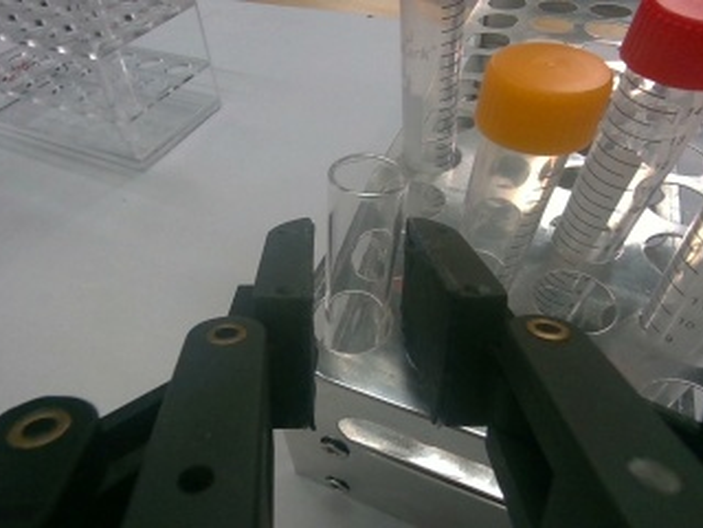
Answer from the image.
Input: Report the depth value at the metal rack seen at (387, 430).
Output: 11.4 cm
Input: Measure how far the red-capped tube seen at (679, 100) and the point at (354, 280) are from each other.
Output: 6.7 cm
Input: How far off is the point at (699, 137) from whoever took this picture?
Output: 16.0 cm
